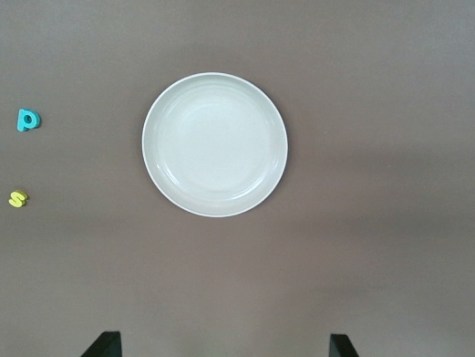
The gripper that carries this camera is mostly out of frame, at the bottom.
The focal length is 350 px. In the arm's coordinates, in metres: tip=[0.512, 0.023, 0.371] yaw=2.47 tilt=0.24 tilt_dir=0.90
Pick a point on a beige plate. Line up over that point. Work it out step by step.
Beige plate: at (213, 144)
Spot straight below the gripper: (241, 164)
Error right in the picture: about -0.039 m
Error up in the picture: about 0.029 m
Picture right, in the arm's axes = (cos(yaw), sin(yaw)) = (cos(2.47), sin(2.47)) = (-0.783, 0.622)
Picture up, in the arm's axes = (-sin(yaw), cos(yaw)) = (-0.622, -0.783)
Move = error right * picture right + error up * picture up = -0.039 * (-0.783, 0.622) + 0.029 * (-0.622, -0.783) = (0.012, -0.047) m
Goal = tip + move = (0.512, 0.023) + (0.012, -0.047) = (0.524, -0.024) m
Length of the move = sqrt(0.012^2 + (-0.047)^2) = 0.049 m
Already lined up (within 0.02 m)? 0.049 >= 0.02, so no
